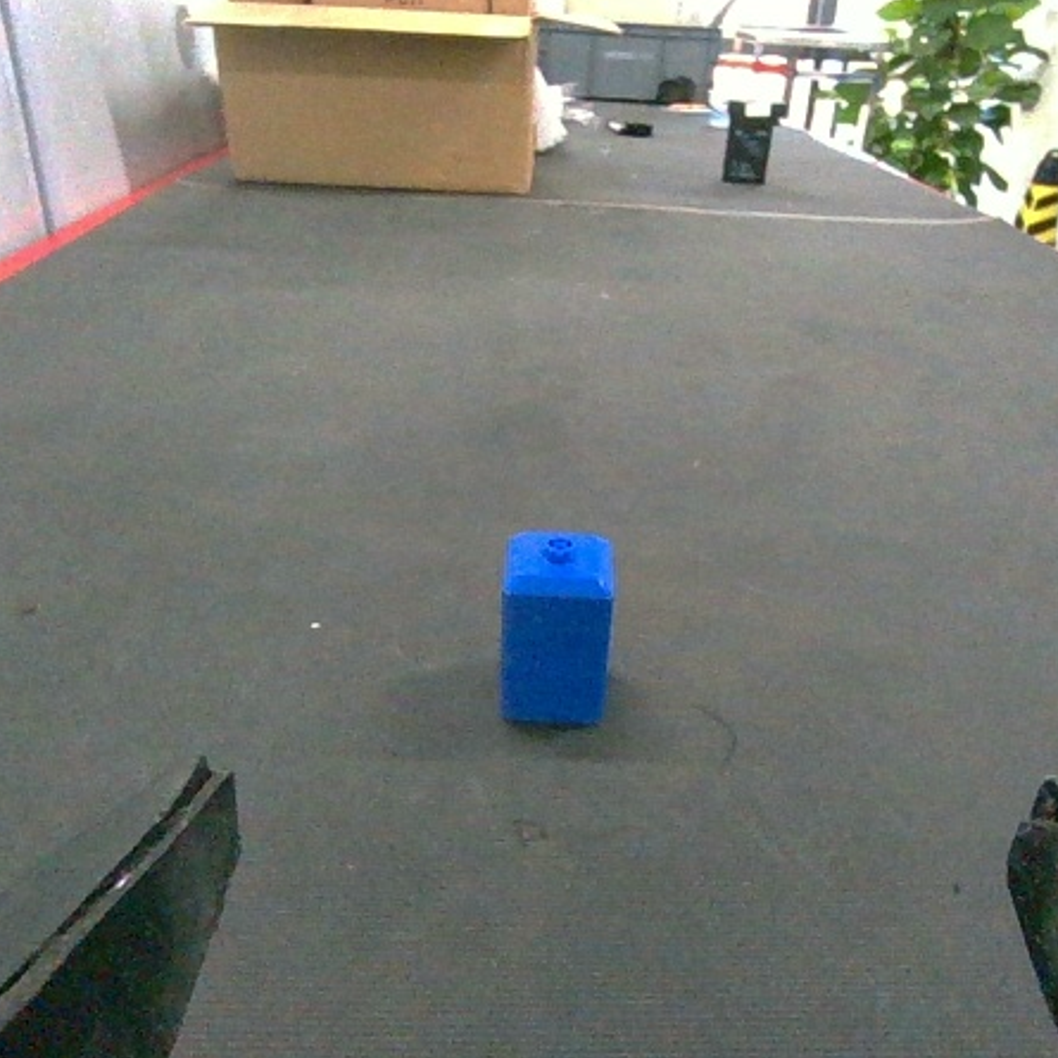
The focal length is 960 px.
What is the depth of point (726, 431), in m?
0.713
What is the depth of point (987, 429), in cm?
74.6
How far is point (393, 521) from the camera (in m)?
0.568
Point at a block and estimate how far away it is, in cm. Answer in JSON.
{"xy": [557, 626], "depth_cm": 38.9}
